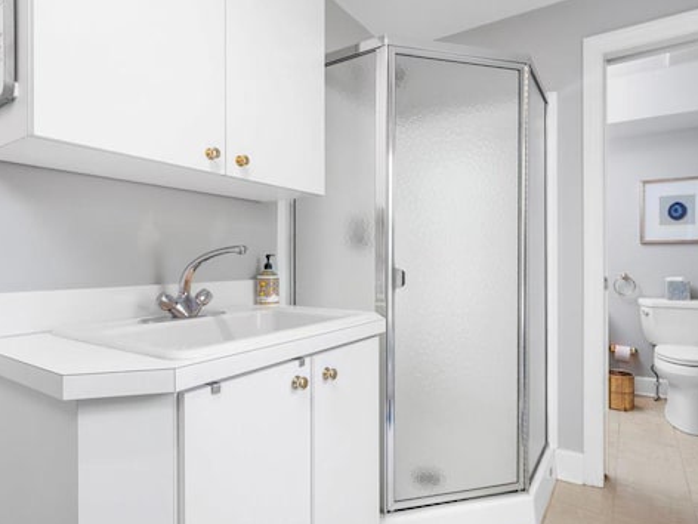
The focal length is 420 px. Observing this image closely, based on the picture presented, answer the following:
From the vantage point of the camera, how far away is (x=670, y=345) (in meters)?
2.84

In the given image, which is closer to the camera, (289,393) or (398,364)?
(289,393)

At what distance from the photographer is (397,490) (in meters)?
1.56

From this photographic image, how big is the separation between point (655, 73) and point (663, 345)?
206 cm

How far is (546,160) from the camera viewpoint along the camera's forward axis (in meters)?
2.07

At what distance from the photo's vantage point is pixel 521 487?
1.64m

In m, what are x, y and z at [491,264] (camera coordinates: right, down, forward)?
(0.59, 0.01, 1.68)

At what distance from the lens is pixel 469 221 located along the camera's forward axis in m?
1.66

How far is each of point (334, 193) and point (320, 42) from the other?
1.78 feet

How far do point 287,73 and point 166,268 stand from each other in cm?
75

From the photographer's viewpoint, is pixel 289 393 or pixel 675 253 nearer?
pixel 289 393

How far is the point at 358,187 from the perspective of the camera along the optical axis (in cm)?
167

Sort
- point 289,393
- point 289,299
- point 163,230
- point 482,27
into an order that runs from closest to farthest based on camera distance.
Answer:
1. point 289,393
2. point 163,230
3. point 289,299
4. point 482,27

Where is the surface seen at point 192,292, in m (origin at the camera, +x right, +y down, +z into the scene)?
(-0.53, 0.11, 1.54)

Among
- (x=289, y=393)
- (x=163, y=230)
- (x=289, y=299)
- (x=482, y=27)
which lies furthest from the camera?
(x=482, y=27)

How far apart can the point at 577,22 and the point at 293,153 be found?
5.51 feet

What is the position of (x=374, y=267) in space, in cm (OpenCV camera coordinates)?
(11, 2, 161)

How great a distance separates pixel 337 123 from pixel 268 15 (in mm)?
482

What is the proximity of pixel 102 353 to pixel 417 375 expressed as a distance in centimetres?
107

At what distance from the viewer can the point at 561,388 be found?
6.70 feet

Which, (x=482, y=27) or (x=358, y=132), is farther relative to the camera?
(x=482, y=27)

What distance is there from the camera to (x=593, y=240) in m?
1.94

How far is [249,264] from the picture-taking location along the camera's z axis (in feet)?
5.70
